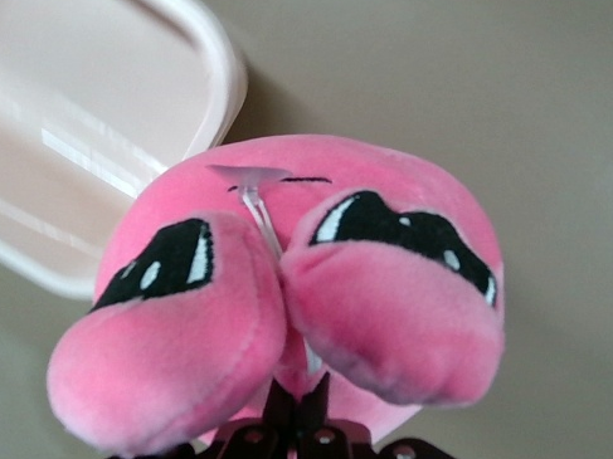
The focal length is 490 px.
### which one closer to camera, the spot at pixel column 287, row 458 or the spot at pixel column 339, row 159?
The spot at pixel column 287, row 458

### The spot at pixel column 147, row 286 or the spot at pixel column 73, row 32, farther from camera?
The spot at pixel column 73, row 32

### distance camera the spot at pixel column 584, row 438
20.2 in

### what depth is the spot at pixel column 510, row 78 at
16.4 in

### Depth reading at the spot at pixel column 460, row 196?
9.5 in

### How far is the spot at pixel column 460, row 196 from the spot at pixel column 73, row 32?
15.8 in

